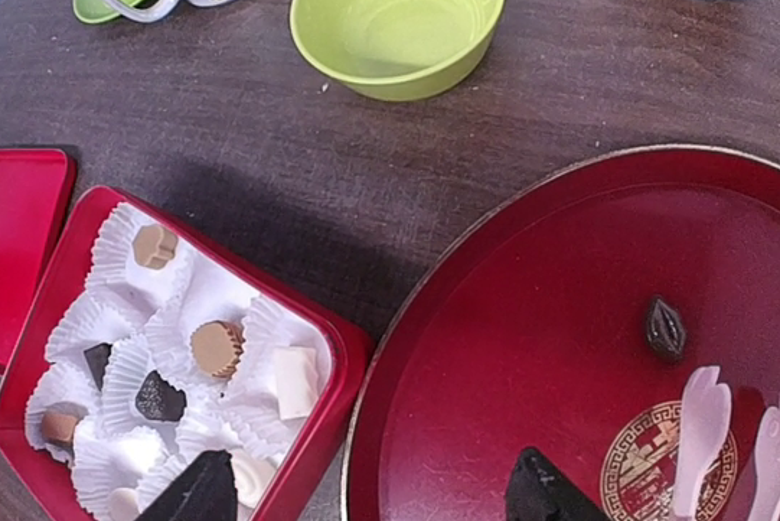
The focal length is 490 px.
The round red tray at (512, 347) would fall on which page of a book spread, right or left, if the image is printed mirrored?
Left.
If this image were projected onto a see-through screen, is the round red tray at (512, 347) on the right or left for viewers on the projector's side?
Right.
